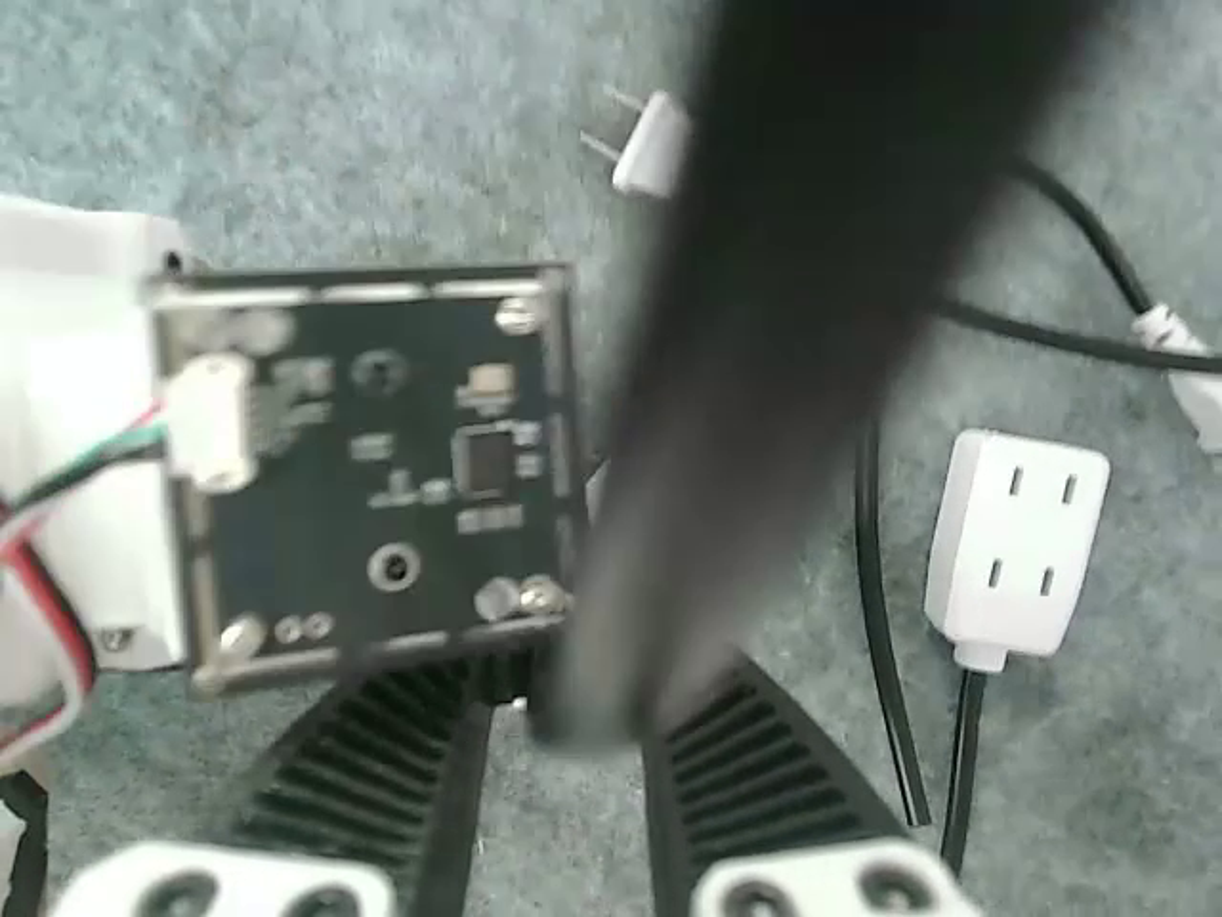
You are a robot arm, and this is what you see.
Picture-wise, is the loose white two-prong plug up or down from the white outlet block seen at column 1012, row 541? Return JSON.
Answer: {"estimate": "up"}
Taking the loose white two-prong plug as reference, does the white outlet block seen at column 1012, row 541 lie to the right or left of it in the picture? Return JSON.
Answer: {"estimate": "right"}
